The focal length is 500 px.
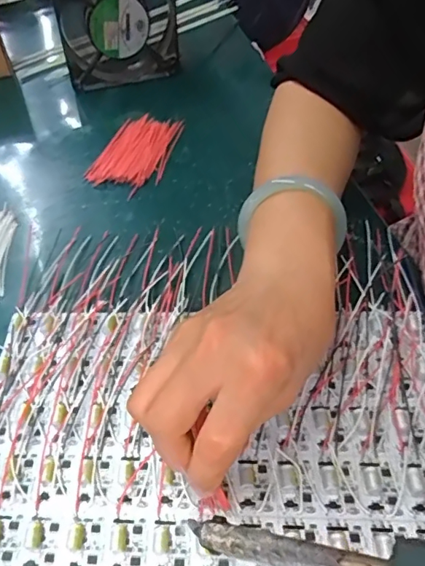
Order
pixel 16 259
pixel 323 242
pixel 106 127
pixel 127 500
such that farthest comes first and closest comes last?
pixel 106 127 > pixel 16 259 > pixel 323 242 > pixel 127 500

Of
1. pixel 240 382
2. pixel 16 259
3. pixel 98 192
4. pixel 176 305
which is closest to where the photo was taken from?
pixel 240 382

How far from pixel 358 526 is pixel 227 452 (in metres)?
0.091

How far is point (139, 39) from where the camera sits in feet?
1.750

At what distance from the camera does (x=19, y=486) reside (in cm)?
26.2

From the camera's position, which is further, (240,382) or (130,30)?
(130,30)

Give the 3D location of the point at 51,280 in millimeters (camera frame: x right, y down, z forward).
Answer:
(-122, -2, 368)

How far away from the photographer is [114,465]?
274 millimetres

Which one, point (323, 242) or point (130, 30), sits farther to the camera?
point (130, 30)

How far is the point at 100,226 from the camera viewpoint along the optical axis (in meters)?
0.409

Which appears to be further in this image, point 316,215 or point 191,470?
point 316,215

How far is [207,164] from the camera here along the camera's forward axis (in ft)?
1.533

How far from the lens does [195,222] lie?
415 mm

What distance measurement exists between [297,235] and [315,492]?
0.477 ft

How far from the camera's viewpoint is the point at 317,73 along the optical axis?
1.260 ft

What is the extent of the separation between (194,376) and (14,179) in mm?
309

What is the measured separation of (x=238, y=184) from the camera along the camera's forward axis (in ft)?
1.461

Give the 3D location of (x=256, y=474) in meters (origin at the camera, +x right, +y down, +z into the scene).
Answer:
(0.025, 0.107, 0.272)

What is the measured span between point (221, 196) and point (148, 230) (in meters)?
0.074

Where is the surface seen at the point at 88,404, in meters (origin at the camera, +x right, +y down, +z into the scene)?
(-0.077, 0.075, 0.297)

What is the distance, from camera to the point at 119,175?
45.3 centimetres

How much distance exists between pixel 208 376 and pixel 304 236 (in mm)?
115

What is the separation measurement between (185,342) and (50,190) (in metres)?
0.264
